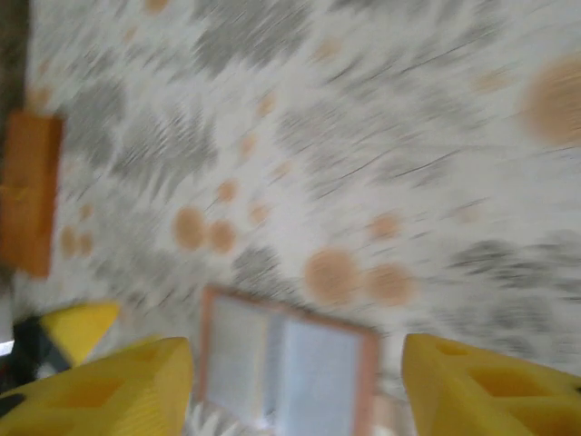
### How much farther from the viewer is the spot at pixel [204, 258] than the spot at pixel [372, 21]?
8.1 centimetres farther.

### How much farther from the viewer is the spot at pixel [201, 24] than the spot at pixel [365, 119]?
7.9 centimetres farther.

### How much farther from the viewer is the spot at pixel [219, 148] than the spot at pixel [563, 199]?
12.4 centimetres farther.

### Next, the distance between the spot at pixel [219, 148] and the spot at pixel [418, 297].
Roughly 19.9 centimetres in a straight line.

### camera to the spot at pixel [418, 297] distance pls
That's 22.1 centimetres.

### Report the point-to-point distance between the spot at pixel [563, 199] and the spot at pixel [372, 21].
Just about 16.0 centimetres.

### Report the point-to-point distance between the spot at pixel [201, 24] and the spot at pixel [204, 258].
Roughly 21.1 centimetres.

